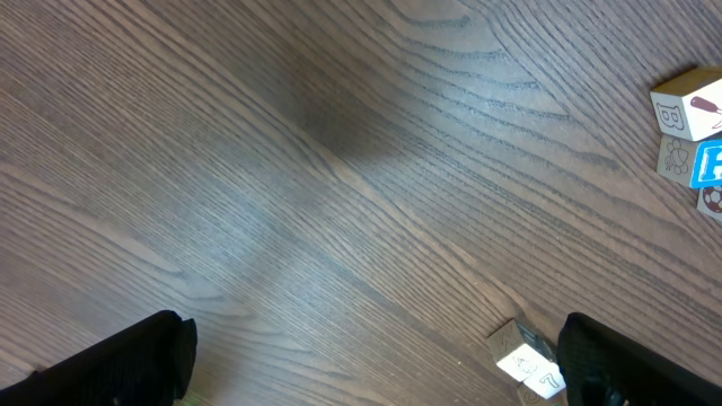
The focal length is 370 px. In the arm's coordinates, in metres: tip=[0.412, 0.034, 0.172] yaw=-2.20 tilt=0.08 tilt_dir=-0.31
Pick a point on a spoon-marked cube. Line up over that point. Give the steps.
Spoon-marked cube: pixel (522, 353)
Going straight down, the gripper lands at: (367, 157)
Gap right in the picture ≈ 0.124 m
Gap up in the picture ≈ -0.146 m
Picture right, in the arm's axes = (cos(yaw), sin(yaw)) = (cos(-2.20), sin(-2.20)) = (-0.589, -0.808)
Picture up, in the arm's axes = (-sin(yaw), cos(yaw)) = (0.808, -0.589)
Move = gap right × picture right + gap up × picture up = 0.124 × (-0.589, -0.808) + (-0.146) × (0.808, -0.589) = (-0.191, -0.014) m
New position = tip + move = (0.412, 0.034) + (-0.191, -0.014) = (0.221, 0.020) m
Length of the move = √((-0.191)² + (-0.014)²) = 0.192 m
Lined up before the move (within 0.02 m)? 0.192 ≥ 0.02, so no
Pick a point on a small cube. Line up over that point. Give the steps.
Small cube: pixel (688, 97)
Going straight down, the gripper lands at: (367, 157)
Gap right in the picture ≈ 0.182 m
Gap up in the picture ≈ 0.048 m
Picture right, in the arm's axes = (cos(yaw), sin(yaw)) = (cos(-2.20), sin(-2.20)) = (-0.589, -0.808)
Picture up, in the arm's axes = (-sin(yaw), cos(yaw)) = (0.808, -0.589)
Move = gap right × picture right + gap up × picture up = 0.182 × (-0.589, -0.808) + 0.048 × (0.808, -0.589) = (-0.068, -0.175) m
New position = tip + move = (0.412, 0.034) + (-0.068, -0.175) = (0.344, -0.141) m
Length of the move = √((-0.068)² + (-0.175)²) = 0.188 m
Lined up before the move (within 0.02 m)? 0.188 ≥ 0.02, so no
